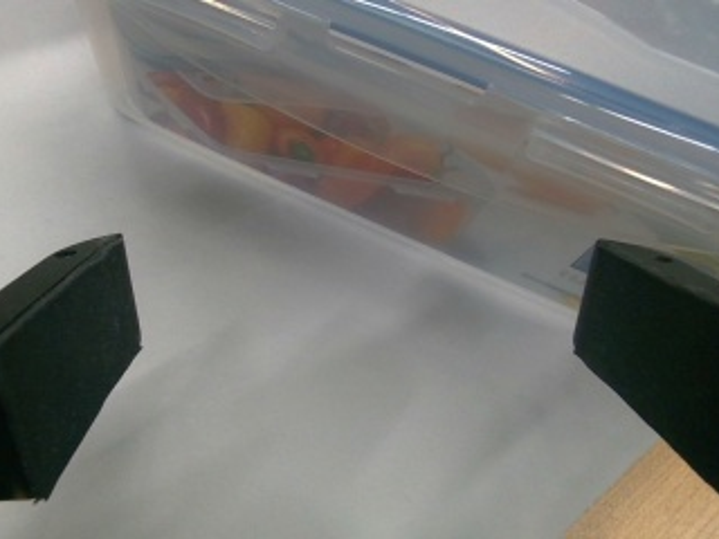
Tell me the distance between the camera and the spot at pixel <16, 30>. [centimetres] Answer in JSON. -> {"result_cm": 15.7}
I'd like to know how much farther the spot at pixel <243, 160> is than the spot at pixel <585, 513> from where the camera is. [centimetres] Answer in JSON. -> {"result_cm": 2.7}
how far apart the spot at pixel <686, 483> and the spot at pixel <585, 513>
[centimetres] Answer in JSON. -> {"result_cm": 3.0}
